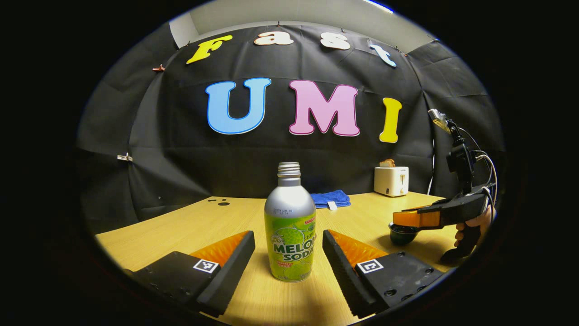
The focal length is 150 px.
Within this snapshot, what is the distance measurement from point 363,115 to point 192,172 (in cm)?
91.3

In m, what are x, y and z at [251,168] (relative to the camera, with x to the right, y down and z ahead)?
(-0.169, 0.015, 0.634)

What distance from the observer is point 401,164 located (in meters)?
0.687

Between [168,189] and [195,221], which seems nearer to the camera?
[195,221]

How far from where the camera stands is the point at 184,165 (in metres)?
0.581

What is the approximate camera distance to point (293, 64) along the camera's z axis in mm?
547

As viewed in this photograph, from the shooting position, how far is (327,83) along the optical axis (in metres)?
0.568

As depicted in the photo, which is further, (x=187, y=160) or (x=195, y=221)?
(x=187, y=160)

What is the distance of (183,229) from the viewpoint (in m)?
0.277

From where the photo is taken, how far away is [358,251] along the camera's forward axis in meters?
0.090

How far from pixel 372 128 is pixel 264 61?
68.0 centimetres

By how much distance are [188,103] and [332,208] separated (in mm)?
861

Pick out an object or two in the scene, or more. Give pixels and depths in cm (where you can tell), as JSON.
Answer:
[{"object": "bottle", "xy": [289, 224], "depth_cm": 13.0}, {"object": "teacup", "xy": [401, 233]}]

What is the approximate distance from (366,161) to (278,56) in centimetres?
78.2

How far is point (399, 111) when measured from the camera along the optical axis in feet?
2.029

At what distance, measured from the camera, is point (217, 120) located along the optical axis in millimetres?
557

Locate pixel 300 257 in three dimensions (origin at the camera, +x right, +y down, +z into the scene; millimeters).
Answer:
(13, 119, 133)

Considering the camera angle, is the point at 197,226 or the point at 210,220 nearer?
the point at 197,226
